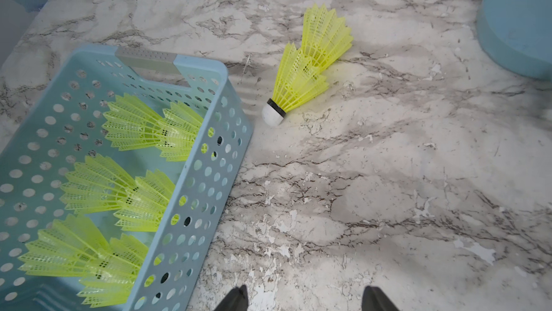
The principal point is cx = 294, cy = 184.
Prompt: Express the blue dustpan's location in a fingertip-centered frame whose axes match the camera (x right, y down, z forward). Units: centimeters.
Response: 26.3, -20.4, 13.5

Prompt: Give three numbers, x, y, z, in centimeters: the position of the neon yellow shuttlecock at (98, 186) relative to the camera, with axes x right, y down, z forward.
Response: -21.2, 0.3, 22.0

